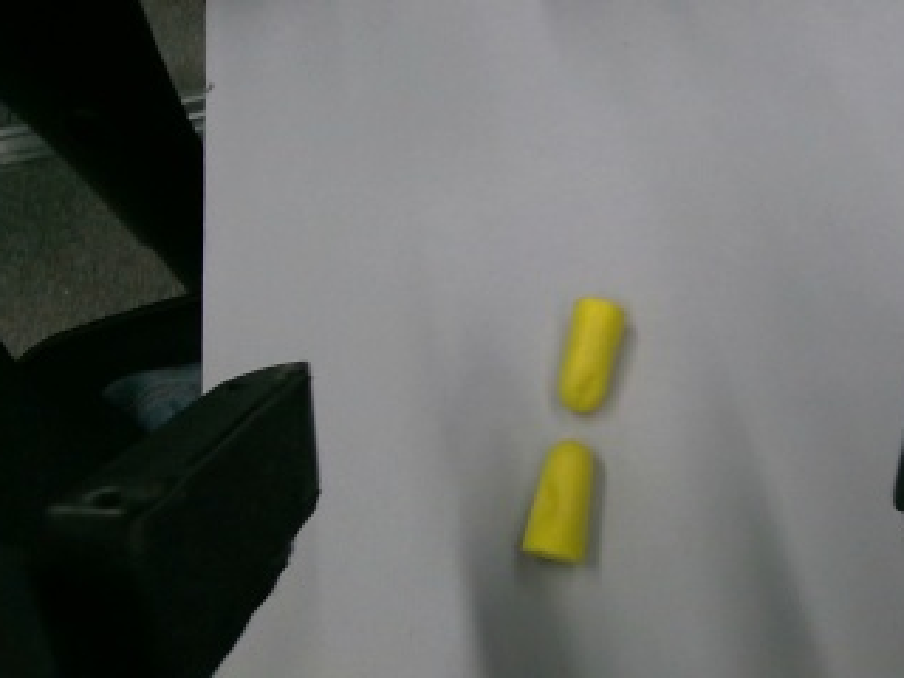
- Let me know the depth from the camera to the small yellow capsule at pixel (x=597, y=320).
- 137 millimetres
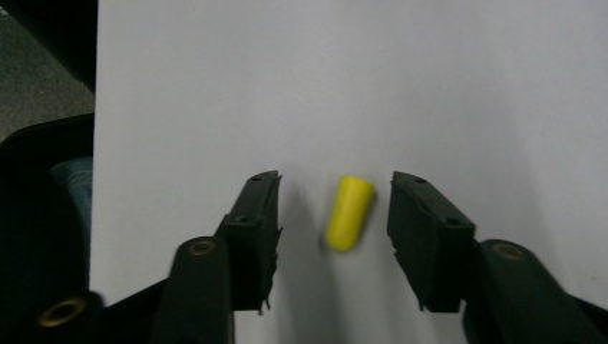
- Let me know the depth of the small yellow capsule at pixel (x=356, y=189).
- 104 millimetres
